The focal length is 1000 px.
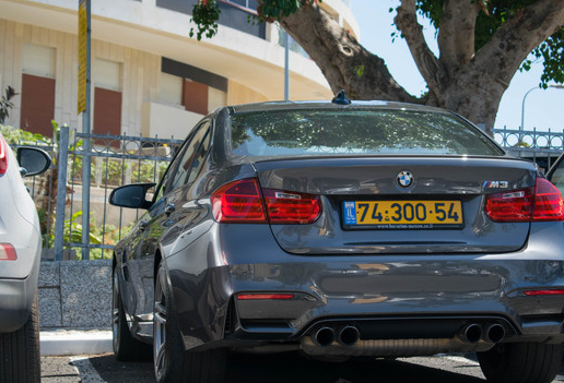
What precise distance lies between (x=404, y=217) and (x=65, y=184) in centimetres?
612

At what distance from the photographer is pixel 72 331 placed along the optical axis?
875 centimetres

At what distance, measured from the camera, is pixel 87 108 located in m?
10.3

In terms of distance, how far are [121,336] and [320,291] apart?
9.50 feet

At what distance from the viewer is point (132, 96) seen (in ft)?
105

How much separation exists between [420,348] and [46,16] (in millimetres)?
24786

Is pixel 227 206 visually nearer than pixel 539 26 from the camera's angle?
Yes

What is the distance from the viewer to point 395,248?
448 cm

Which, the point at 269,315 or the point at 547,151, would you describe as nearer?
the point at 269,315

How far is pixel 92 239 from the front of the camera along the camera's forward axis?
10508 mm

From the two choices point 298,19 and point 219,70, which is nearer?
point 298,19

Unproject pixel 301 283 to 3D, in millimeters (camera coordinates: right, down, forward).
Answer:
(83, 401, 4381)

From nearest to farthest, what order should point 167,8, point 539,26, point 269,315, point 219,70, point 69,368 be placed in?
point 269,315
point 69,368
point 539,26
point 167,8
point 219,70

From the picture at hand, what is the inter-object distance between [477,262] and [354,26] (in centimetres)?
3827

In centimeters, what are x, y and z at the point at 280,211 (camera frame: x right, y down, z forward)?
(-1, 9, 448)

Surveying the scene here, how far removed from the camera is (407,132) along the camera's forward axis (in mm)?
5231

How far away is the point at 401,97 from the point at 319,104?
637cm

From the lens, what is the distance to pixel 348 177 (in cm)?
451

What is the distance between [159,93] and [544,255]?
2882 cm

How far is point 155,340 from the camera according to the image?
534 centimetres

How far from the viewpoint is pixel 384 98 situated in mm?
12062

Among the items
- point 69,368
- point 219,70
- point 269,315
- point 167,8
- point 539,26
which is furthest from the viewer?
point 219,70

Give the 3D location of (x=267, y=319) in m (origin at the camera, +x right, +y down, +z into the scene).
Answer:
(-0.06, 0.56, 4.41)
